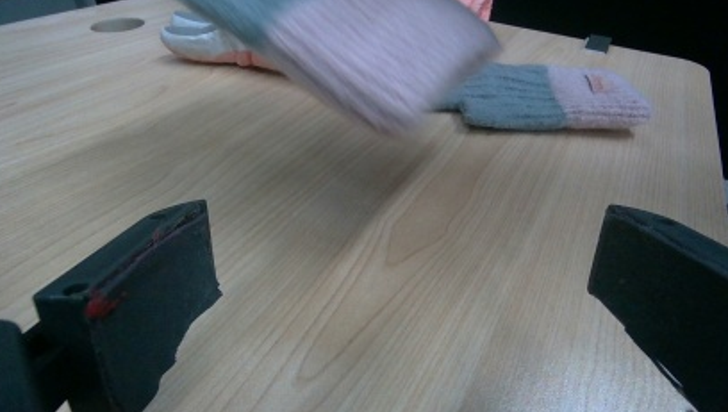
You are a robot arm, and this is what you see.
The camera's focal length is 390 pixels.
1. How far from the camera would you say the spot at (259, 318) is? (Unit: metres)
Looks like 0.141 m.
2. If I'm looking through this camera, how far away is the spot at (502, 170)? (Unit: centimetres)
It's roughly 21.6 cm from the lens.
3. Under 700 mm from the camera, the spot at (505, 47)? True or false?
True.
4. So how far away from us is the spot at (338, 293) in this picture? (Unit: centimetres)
The depth is 15.0 cm.
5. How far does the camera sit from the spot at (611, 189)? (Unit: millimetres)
Its depth is about 206 mm.
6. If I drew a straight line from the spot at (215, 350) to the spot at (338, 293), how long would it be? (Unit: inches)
Straight line: 1.9 in.
